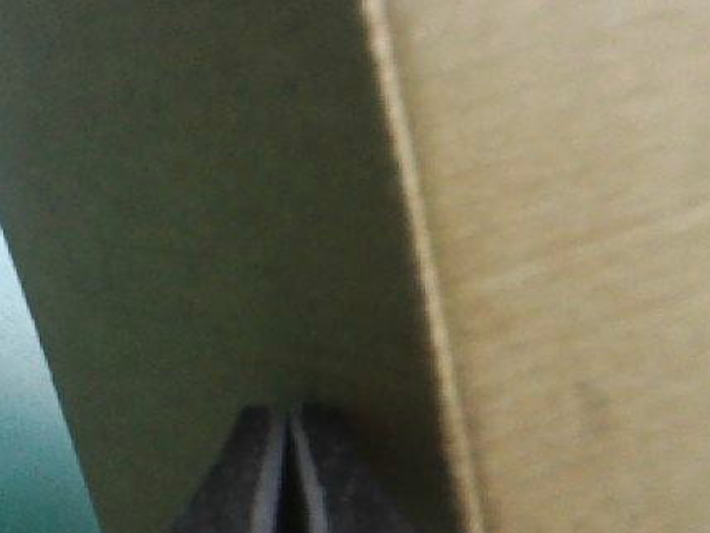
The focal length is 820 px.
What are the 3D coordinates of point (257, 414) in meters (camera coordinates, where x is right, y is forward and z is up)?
(-0.013, 0.110, -0.020)

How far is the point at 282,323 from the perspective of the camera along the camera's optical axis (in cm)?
11.8

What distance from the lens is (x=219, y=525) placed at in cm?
8.3

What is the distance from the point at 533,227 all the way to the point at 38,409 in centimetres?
36.0

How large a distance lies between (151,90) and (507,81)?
0.057 metres

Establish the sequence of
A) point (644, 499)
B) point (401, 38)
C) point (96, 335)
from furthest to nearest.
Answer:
point (96, 335) → point (644, 499) → point (401, 38)

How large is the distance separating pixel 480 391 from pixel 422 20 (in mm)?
44

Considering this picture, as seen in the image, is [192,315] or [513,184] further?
[192,315]

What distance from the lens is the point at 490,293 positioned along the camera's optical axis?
98 millimetres

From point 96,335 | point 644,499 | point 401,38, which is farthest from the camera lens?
point 96,335

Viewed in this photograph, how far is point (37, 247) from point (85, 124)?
57 mm

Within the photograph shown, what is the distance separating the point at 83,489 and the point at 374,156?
1.162 feet

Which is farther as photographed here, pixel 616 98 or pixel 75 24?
pixel 75 24

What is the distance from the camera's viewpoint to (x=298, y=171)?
0.335ft

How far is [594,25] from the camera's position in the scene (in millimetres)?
95

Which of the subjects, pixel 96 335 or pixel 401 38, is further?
pixel 96 335

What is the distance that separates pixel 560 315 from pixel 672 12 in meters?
0.038

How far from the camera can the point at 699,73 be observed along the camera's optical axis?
0.102m

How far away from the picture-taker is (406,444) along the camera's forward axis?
10.6 centimetres

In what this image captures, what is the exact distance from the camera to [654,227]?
0.106m

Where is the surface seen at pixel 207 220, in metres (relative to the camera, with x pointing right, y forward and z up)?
(-0.023, 0.124, 0.007)

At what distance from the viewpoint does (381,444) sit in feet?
0.362

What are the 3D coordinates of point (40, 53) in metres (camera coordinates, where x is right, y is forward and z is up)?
(-0.060, 0.151, 0.040)
